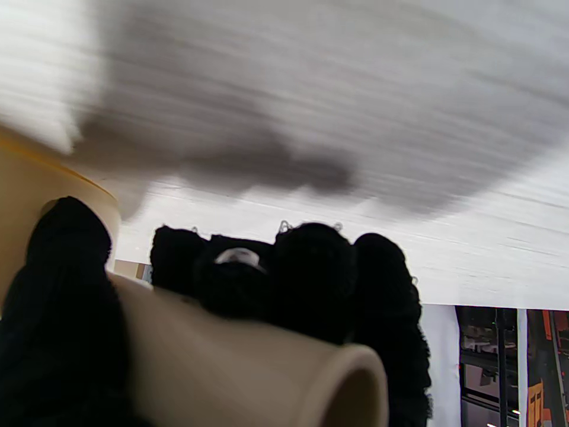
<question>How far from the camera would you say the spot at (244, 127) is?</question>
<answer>7.6 cm</answer>
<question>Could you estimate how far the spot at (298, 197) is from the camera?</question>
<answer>11.7 cm</answer>
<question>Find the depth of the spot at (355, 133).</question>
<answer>7.3 cm</answer>
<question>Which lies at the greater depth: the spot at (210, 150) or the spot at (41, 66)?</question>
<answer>the spot at (210, 150)</answer>
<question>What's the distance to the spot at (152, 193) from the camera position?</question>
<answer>12.9 cm</answer>
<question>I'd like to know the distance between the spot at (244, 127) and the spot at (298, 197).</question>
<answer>4.6 cm</answer>
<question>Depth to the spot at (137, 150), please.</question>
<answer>9.2 cm</answer>
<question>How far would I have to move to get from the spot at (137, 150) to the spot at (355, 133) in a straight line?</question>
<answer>6.2 cm</answer>
